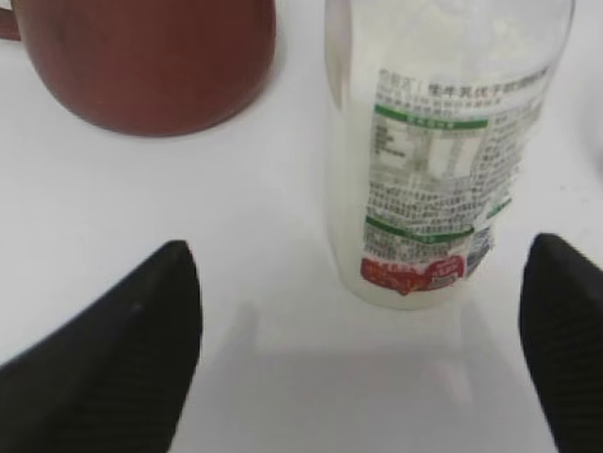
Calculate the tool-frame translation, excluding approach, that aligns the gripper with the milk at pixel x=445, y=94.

right: 0.6 in and up: 1.3 in

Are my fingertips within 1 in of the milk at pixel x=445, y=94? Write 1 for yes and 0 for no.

0

